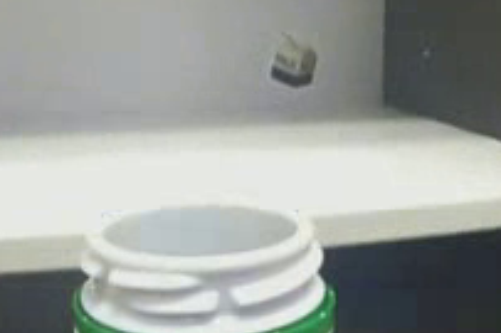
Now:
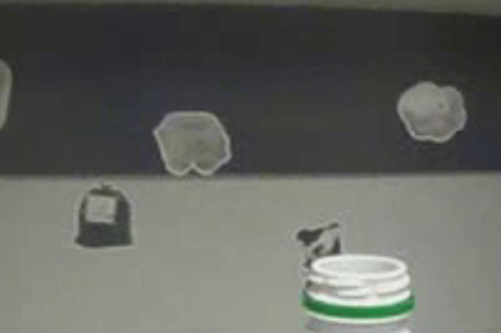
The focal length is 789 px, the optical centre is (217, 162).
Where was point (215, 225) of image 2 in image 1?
out of view
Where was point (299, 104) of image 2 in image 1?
out of view
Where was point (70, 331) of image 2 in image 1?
out of view
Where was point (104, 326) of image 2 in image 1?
out of view
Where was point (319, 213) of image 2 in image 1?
out of view
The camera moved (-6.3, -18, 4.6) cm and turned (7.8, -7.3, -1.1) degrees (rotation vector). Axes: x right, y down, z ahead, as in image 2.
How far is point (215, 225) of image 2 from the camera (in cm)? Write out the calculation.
Same point in image 1: out of view, so can't triangulate
Depth ≈ 49.9 cm
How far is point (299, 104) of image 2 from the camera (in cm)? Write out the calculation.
Same point in image 1: out of view, so can't triangulate
Depth ≈ 49.9 cm
